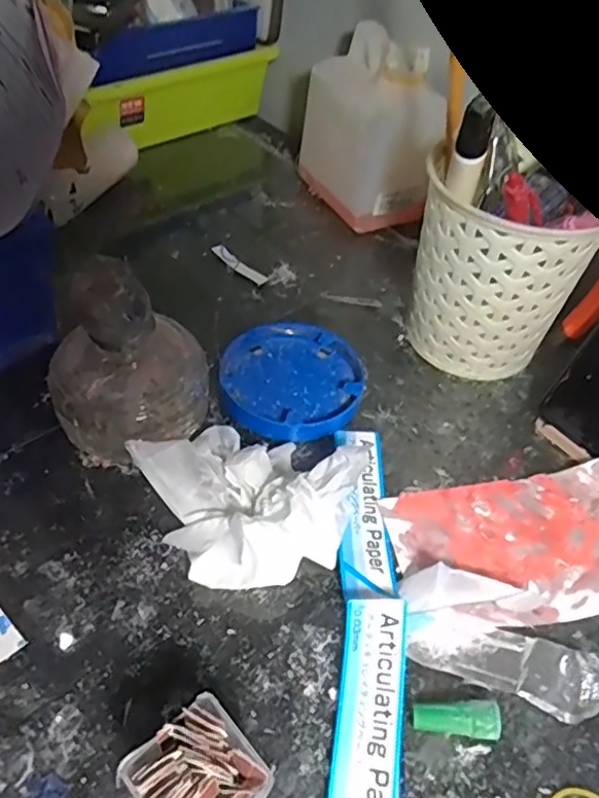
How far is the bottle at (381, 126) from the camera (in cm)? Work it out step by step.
Opposite edges: (384, 27), (356, 233)
Actual span ≈ 15.1 cm
Apparent span = √((384 - 356)² + (233 - 27)²) = 208 px
Focal length ≈ 640 px
Distance from the camera = focal length × actual span / apparent span = 640 × 15.1 / 208 = 46.5 cm
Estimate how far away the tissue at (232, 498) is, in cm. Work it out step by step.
Opposite edges: (129, 454), (367, 454)
Actual span ≈ 11.0 cm
Apparent span = 367 - 129 = 238 px
Distance from the camera = focal length × actual span / apparent span = 640 × 11.0 / 238 = 29.6 cm
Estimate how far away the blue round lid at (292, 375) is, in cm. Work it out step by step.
Opposite edges: (218, 382), (365, 382)
Actual span ≈ 8.4 cm
Apparent span = 365 - 218 = 147 px
Distance from the camera = focal length × actual span / apparent span = 640 × 8.4 / 147 = 36.6 cm
